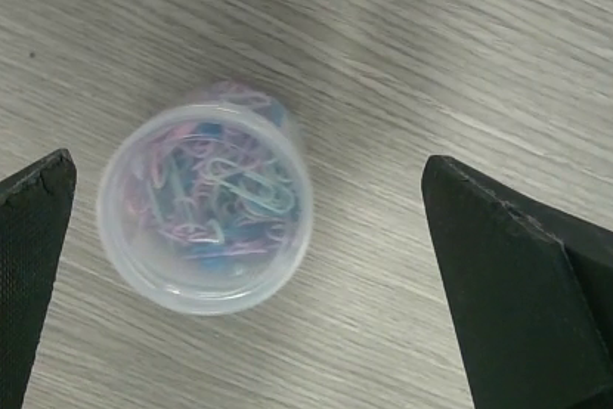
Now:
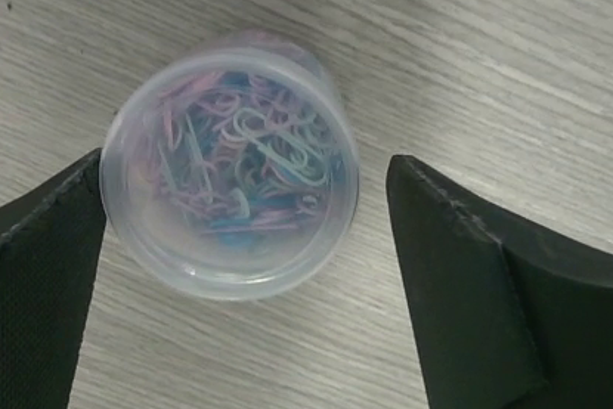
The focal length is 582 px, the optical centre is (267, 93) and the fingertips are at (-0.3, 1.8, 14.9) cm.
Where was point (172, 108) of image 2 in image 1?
[157, 152]
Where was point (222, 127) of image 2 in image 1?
[199, 168]
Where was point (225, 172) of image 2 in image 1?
[204, 205]
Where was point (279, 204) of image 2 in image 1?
[250, 232]
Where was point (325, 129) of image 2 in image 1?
[286, 170]
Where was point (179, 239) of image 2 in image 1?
[166, 264]
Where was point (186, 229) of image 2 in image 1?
[172, 255]
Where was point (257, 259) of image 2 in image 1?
[232, 279]
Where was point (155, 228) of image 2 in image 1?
[145, 254]
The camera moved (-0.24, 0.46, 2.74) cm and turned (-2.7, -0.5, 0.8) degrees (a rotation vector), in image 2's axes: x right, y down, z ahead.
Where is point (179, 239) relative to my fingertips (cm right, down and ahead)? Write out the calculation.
Same point in image 1: (166, 264)
Lens distortion: small
Corrected for the turn = (166, 264) rotated by (2.7, 0.5, -0.8) degrees = (175, 236)
Shift in x = 175 - 179 = -4 px, too small to triangulate
Depth: about 14.0 cm
Right of the camera = (x - centre x) * depth / focal length = (179 - 267) * 14.0 / 582 = -2.1 cm
Down from the camera = (y - centre y) * depth / focal length = (239 - 93) * 14.0 / 582 = 3.5 cm
Offset = (right, down, depth) - fingertips = (-2.1, 3.5, 14.0) - (-0.3, 1.8, 14.9) = (-1.8, 1.7, -0.9) cm
Between the fingers? yes
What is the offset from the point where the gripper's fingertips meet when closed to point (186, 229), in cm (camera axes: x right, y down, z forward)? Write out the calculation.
Same point in image 1: (172, 255)
Lens distortion: small
Corrected for the turn = (172, 255) rotated by (2.7, 0.5, -0.8) degrees = (180, 227)
Shift in x = 180 - 186 = -6 px, too small to triangulate
Depth: about 14.0 cm
Right of the camera = (x - centre x) * depth / focal length = (186 - 267) * 14.0 / 582 = -1.9 cm
Down from the camera = (y - centre y) * depth / focal length = (229 - 93) * 14.0 / 582 = 3.3 cm
Offset = (right, down, depth) - fingertips = (-1.9, 3.3, 14.0) - (-0.3, 1.8, 14.9) = (-1.6, 1.5, -0.9) cm
Between the fingers? yes
